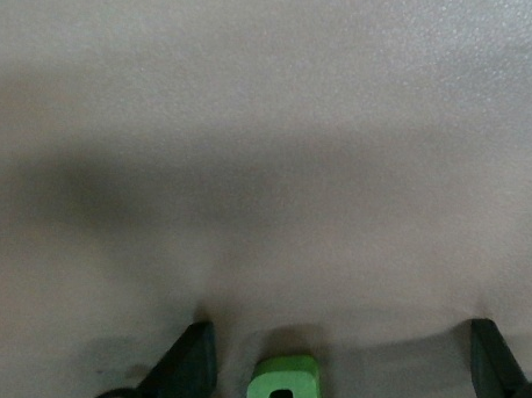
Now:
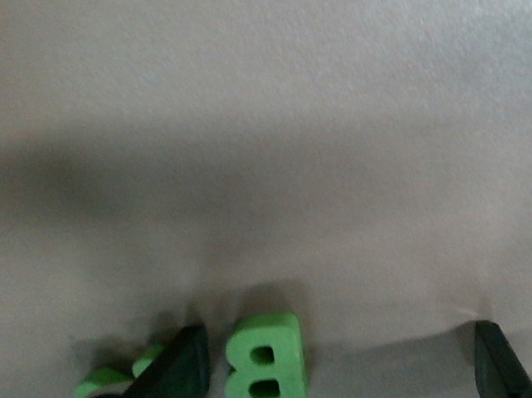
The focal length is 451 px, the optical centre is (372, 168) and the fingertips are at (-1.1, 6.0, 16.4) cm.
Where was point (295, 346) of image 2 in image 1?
[314, 390]
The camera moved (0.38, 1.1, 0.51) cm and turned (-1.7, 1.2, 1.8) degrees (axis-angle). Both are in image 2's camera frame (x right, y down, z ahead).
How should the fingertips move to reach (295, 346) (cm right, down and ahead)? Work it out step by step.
Match in image 1: (314, 390)
Lens distortion: small
Corrected for the turn = (314, 390) rotated by (1.7, -1.2, -1.8) degrees = (312, 376)
Shift in y = 376 − 346 = 30 px
Pixels from centre = 376 − 168 = 208 px
Depth = (focal length × move down − pixels from centre × move ahead) / shift = (451 × 1.1 − 208 × 0.51) / 30 = (496.1 − 106.08) / 30 = 390.02 / 30 = 13.0 cm
Right of the camera = (x − centre x) × depth / focal length = (295 − 372) × 13.0 / 451 = -2.2 cm
Down from the camera = (y − centre y) × depth / focal length = (346 − 168) × 13.0 / 451 = 5.1 cm
Offset = (right, down, depth) − fingertips = (-2.2, 5.1, 13.0) − (-1.1, 6.0, 16.4) = (-1.1, -0.9, -3.4) cm
Between the fingers? maybe
